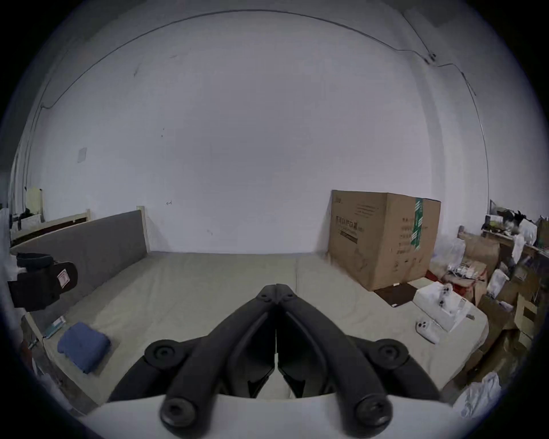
Q: Along the viewing direction, how far away is pixel [160, 301]?
A: 54 centimetres or so.
Q: i need the depth for pixel [287, 239]
A: That's 122 centimetres.
Q: Kindly provide the distance between pixel [276, 278] and pixel [345, 182].
A: About 89 centimetres.
